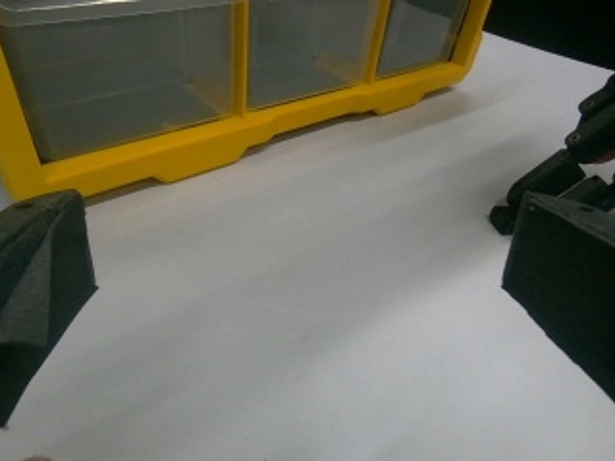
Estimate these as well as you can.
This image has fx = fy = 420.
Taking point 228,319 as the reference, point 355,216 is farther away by 6.7 centimeters.
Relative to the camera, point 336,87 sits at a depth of 31.3 centimeters.
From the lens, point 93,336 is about 16.0 centimeters away.
